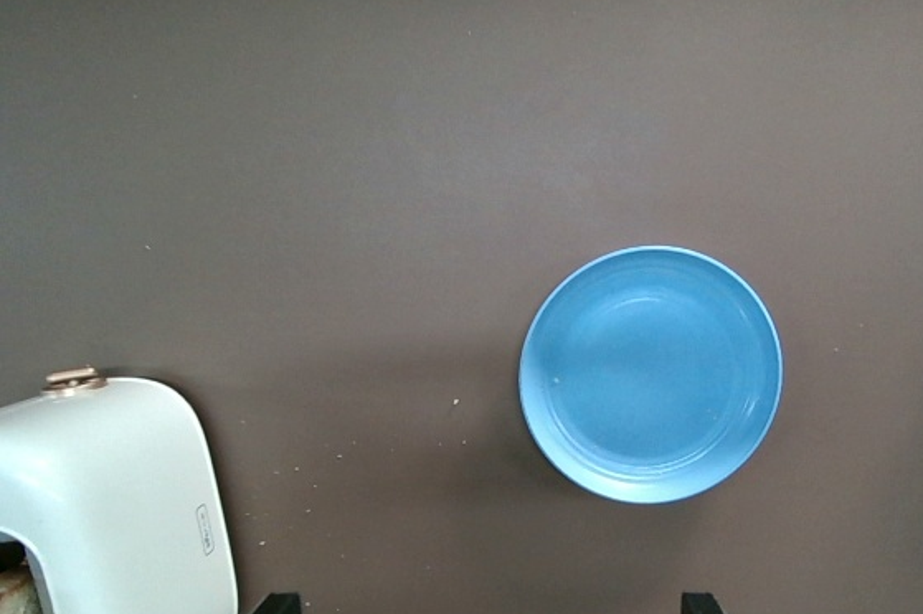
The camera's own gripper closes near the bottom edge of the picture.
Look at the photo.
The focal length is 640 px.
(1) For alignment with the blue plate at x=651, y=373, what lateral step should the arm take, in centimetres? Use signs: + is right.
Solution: 10.1
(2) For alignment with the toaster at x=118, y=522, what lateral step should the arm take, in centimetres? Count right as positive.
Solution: -23.9
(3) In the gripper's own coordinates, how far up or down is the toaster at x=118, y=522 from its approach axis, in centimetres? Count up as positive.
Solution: -5.2
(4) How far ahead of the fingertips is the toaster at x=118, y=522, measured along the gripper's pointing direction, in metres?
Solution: 0.211
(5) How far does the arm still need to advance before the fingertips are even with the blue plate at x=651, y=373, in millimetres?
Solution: 338
